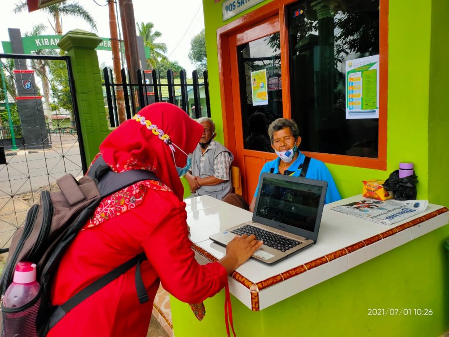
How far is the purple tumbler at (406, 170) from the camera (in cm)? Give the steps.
Edges: (405, 162), (405, 177)
Actual size ≈ 10.2 cm
Size in the image = 177 − 162 = 15 px
Focal length ≈ 330 px
Depth = focal length × actual size ÷ size in the image = 330 × 10.2 ÷ 15 = 224.4 cm
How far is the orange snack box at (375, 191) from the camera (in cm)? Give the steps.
Edges: (362, 192), (392, 192)
Actual size ≈ 20.8 cm
Size in the image = 392 − 362 = 30 px
Depth = focal length × actual size ÷ size in the image = 330 × 20.8 ÷ 30 = 228.8 cm
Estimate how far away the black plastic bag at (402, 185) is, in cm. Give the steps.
Edges: (382, 185), (417, 185)
Actual size ≈ 22.7 cm
Size in the image = 417 − 382 = 35 px
Depth = focal length × actual size ÷ size in the image = 330 × 22.7 ÷ 35 = 214.0 cm
